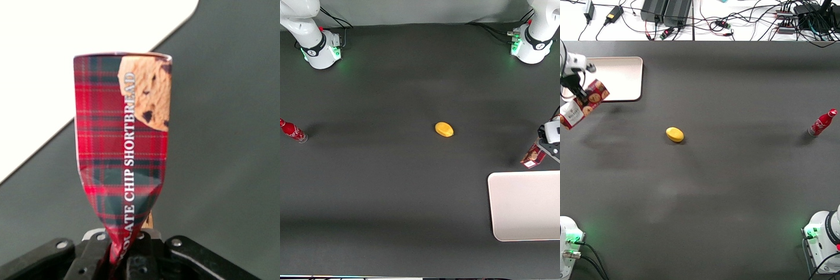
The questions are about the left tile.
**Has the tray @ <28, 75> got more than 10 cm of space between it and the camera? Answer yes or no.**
yes

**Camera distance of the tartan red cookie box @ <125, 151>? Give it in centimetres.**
9.2 cm

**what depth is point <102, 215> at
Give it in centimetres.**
9.6 cm

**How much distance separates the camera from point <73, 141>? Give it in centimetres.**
25.1 cm

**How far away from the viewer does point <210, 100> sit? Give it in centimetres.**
25.8 cm

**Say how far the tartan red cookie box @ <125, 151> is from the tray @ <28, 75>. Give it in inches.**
7.5 in

